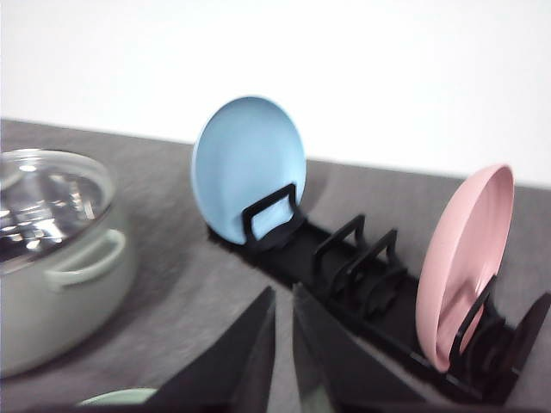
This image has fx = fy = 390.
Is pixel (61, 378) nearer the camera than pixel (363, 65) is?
yes
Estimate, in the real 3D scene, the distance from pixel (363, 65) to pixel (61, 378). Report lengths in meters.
~0.631m
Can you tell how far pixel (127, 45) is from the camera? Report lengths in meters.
0.783m or so.
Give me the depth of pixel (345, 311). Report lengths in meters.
0.434m, roughly.
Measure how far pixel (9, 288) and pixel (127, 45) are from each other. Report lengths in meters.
I'd say 0.610m.
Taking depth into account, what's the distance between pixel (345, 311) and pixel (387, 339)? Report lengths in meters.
Straight line: 0.052m.
